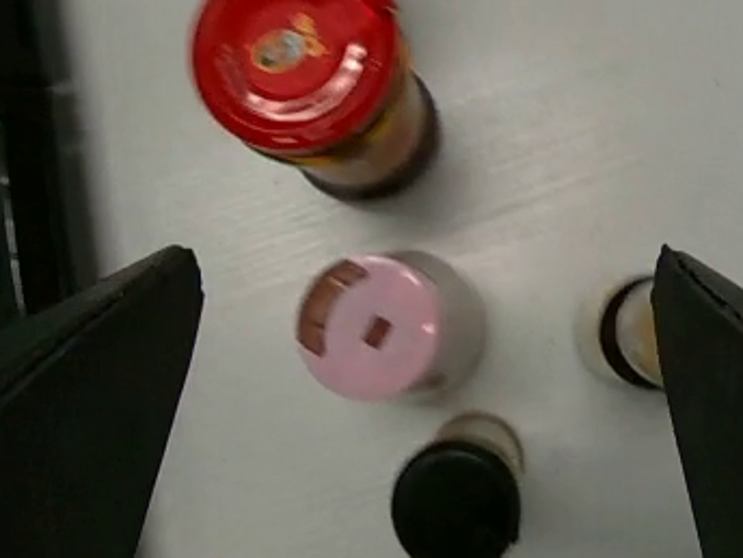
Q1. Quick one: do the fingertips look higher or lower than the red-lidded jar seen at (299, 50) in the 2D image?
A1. The fingertips are lower in the 2D image.

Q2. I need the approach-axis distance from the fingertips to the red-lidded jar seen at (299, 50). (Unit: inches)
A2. Close to 4.3 inches.

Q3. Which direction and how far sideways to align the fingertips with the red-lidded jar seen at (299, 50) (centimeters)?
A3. 4.3 centimeters left, more or less.

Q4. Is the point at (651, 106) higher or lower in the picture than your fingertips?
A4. The point at (651, 106) is higher in the picture.

